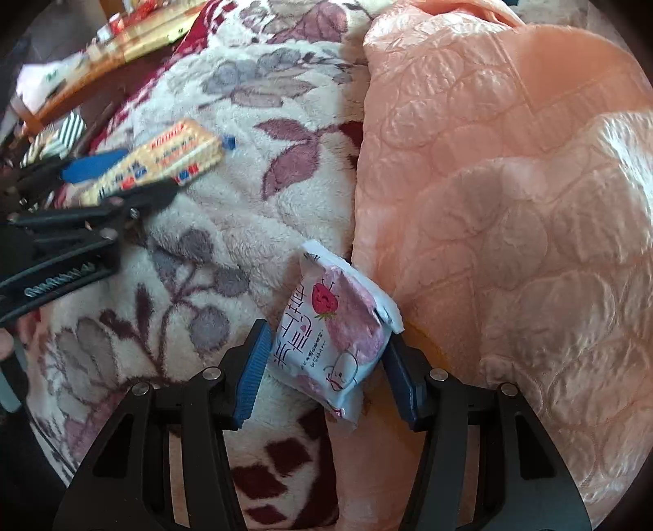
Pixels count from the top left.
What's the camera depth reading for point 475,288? Roughly 8.9 cm.
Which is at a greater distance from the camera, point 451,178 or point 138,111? Point 138,111.
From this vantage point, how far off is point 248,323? Roughly 12.9 cm.
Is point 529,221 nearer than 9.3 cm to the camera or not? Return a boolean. True
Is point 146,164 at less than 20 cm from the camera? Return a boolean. True
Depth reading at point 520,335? Roughly 6.4 cm.
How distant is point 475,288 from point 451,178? Roughly 4.9 cm.
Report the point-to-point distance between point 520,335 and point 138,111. Roughly 36.0 cm.
